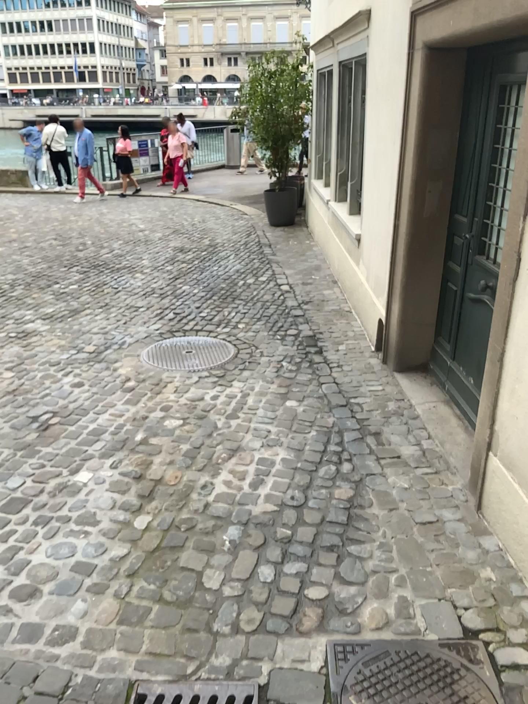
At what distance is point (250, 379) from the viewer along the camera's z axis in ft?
12.9

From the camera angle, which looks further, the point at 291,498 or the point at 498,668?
the point at 291,498

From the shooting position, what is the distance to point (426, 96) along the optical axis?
11.1 feet

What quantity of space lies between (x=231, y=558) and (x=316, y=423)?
3.93ft

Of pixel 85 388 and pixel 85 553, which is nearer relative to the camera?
pixel 85 553

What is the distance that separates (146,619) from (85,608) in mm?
222

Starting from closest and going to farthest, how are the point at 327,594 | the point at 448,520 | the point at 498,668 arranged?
the point at 498,668 < the point at 327,594 < the point at 448,520

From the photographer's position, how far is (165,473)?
9.44 ft

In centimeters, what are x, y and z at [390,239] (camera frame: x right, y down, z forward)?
(81, -67, 377)

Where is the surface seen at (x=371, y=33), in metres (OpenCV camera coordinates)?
(0.80, -2.31, 4.38)

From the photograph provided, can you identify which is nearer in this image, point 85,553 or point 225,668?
point 225,668

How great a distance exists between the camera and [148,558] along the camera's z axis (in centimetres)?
232

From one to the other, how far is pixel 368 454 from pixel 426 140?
1854 millimetres

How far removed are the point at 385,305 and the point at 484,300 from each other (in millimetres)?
820

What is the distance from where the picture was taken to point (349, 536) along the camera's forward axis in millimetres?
2461

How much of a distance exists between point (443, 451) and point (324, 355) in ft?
4.52

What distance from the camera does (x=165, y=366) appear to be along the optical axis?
4.13 meters

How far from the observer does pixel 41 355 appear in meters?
4.30

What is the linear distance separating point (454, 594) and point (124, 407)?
212 cm

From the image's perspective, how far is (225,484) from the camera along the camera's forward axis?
2.81 meters

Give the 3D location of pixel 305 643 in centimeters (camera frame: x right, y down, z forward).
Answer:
(14, 99, 195)

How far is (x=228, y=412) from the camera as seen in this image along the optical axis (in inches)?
137

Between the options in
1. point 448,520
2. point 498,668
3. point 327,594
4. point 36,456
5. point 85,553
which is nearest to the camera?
point 498,668
